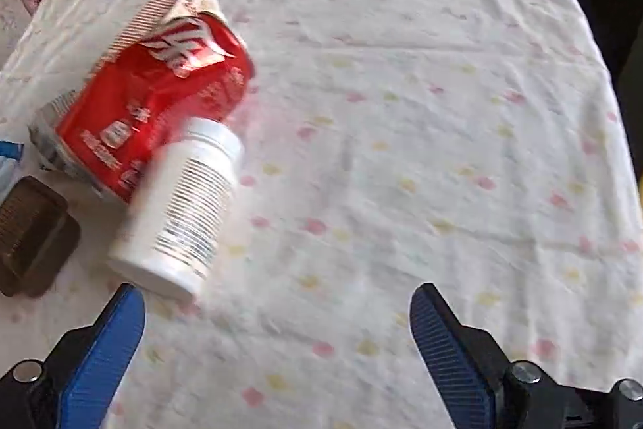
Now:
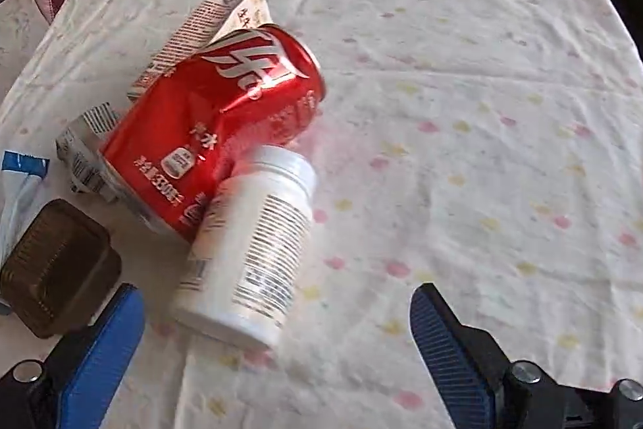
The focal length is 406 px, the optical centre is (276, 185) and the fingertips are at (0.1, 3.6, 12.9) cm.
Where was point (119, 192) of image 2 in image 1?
[73, 166]
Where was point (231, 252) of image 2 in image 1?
[155, 208]
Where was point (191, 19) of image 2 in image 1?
[143, 11]
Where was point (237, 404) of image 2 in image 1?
[171, 351]
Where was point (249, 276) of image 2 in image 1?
[168, 227]
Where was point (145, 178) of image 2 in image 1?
[89, 150]
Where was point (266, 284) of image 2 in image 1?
[184, 235]
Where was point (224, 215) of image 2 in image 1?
[151, 177]
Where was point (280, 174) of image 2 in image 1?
[202, 141]
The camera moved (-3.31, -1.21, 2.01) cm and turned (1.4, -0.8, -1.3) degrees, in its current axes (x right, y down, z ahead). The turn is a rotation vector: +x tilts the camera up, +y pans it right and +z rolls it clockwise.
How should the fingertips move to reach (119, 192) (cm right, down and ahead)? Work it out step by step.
Same point in image 1: (73, 166)
Lens distortion: too large to triangulate
Depth ≈ 16.6 cm
Right of the camera ≈ -6.8 cm
Down from the camera ≈ 0.3 cm
From the fingertips = (right, down, depth) - fingertips = (-6.8, 0.3, 16.6) - (0.1, 3.6, 12.9) = (-6.9, -3.3, 3.7) cm
If I closed now, would that point be between the fingertips? no
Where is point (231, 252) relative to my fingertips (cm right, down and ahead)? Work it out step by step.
Same point in image 1: (155, 208)
Lens distortion: small
Corrected for the turn = (155, 208) rotated by (-1.4, 0.8, 1.3) degrees = (160, 215)
Shift in x = 160 - 231 = -71 px
Pixels from centre = 160 - 276 = -116 px
Depth = (focal length × move right - pixels from centre × move ahead) / shift = (406 × (-3.31) - (-116) × 2.01) / (-71) = (-1343.86 - (-233.16)) / (-71) = -1110.7 / (-71) = 15.6 cm
Right of the camera = (x - centre x) × depth / focal length = (231 - 276) × 15.6 / 406 = -1.7 cm
Down from the camera = (y - centre y) × depth / focal length = (252 - 185) × 15.6 / 406 = 2.6 cm
From the fingertips = (right, down, depth) - fingertips = (-1.7, 2.6, 15.6) - (0.1, 3.6, 12.9) = (-1.8, -1.0, 2.7) cm
If I closed now, would that point be between the fingertips? no
